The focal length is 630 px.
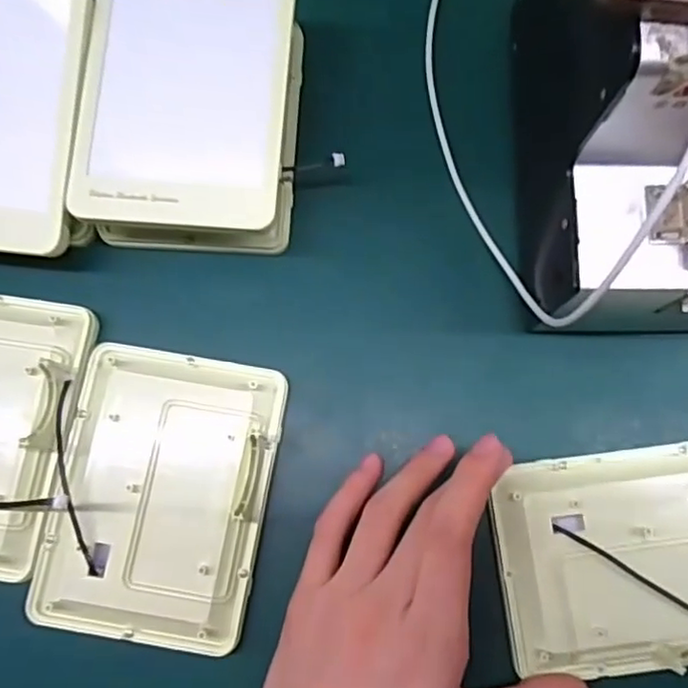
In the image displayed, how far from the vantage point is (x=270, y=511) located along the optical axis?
0.315 metres

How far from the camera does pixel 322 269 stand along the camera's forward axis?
0.345 metres

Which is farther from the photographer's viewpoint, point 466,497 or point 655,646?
point 655,646

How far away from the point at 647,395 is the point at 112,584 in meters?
0.278

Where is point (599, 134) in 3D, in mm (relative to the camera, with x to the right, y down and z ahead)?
(104, -85, 255)

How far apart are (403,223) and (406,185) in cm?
2.0

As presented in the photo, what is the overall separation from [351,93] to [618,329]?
19.5cm

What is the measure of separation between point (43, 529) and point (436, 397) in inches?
7.94

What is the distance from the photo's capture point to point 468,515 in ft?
0.838

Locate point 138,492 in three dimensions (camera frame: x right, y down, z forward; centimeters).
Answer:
(-9.6, 7.0, 29.6)

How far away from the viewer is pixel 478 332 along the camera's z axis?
0.336 meters

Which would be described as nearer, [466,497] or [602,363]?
[466,497]

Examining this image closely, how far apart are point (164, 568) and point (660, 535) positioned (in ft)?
0.757

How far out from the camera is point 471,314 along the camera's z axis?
33.8 cm

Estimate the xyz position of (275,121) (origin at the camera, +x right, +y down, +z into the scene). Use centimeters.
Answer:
(-3.2, -10.6, 30.6)

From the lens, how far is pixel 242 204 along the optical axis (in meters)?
0.301

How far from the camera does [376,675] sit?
0.244 m

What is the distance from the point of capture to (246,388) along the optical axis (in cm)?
30.5

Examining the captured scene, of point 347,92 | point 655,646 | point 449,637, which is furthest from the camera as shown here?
point 347,92

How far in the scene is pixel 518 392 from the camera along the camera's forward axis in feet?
1.081

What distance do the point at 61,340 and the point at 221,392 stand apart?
0.084 m

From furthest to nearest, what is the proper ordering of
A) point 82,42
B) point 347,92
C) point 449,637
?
point 347,92, point 82,42, point 449,637

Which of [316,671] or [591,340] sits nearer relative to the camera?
[316,671]
